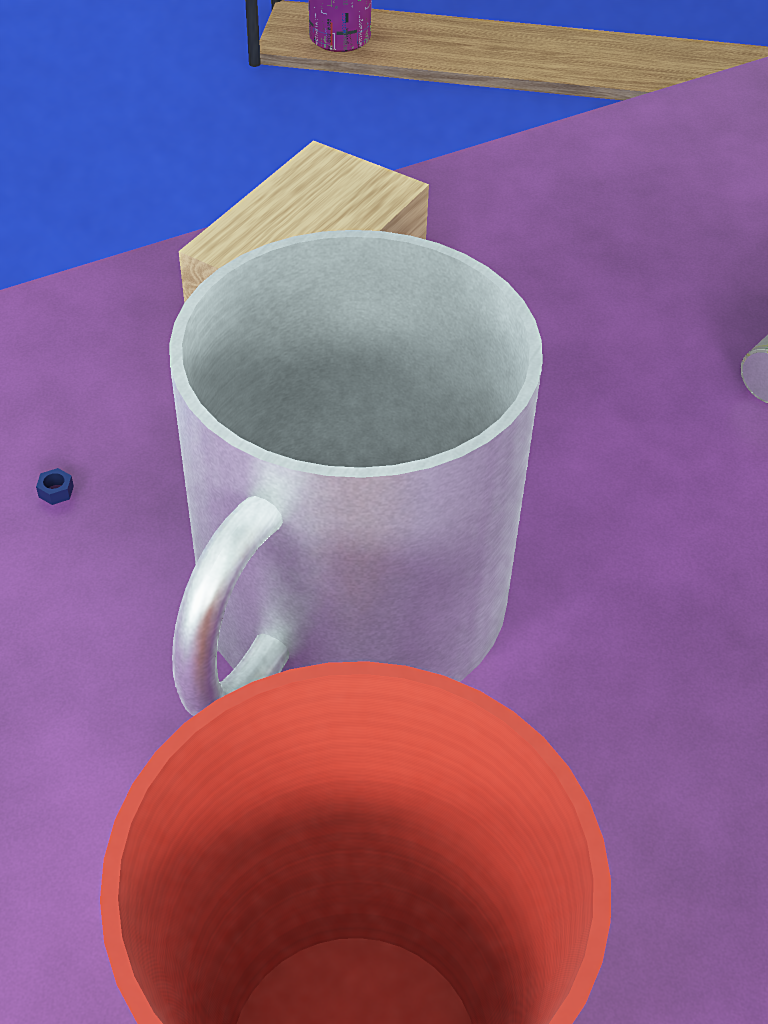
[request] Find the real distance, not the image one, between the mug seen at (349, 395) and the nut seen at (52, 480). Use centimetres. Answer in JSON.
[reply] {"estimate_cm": 9.7}
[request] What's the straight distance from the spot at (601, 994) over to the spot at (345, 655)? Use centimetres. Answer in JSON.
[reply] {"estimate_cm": 10.1}
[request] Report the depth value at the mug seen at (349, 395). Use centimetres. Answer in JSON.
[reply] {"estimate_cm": 38.9}
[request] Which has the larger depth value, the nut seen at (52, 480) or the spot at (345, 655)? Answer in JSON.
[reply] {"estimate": "nut seen at (52, 480)"}
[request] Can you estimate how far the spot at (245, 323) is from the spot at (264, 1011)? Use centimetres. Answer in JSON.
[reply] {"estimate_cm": 17.1}
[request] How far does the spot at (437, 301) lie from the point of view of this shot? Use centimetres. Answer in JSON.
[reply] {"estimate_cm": 35.6}
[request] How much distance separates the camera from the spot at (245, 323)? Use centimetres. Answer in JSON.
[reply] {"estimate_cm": 35.3}
